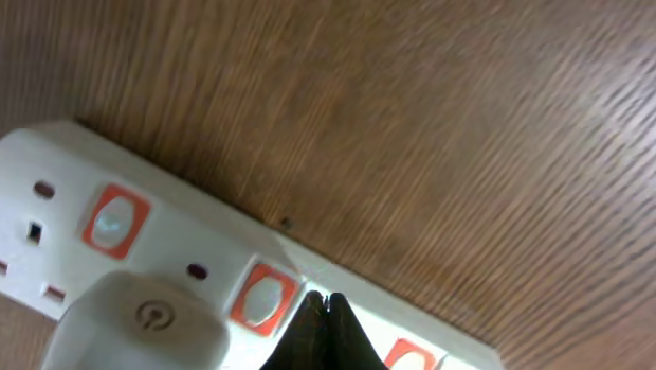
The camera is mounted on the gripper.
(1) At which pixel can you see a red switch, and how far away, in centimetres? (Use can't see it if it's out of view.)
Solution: (260, 298), 11.4 centimetres
